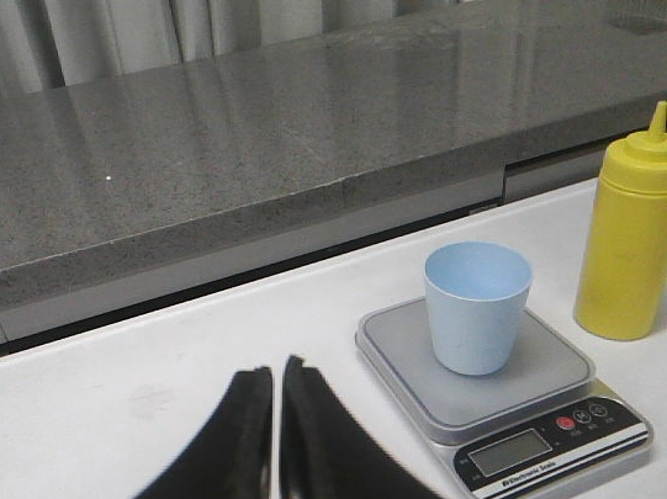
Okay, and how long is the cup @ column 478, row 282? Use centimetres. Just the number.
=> 10.1
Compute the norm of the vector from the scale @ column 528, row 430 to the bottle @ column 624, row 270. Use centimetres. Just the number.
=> 16.4
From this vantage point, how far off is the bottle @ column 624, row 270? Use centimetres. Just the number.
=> 49.4
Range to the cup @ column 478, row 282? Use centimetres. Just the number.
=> 47.3
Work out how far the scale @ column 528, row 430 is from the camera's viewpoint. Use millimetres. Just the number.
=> 435
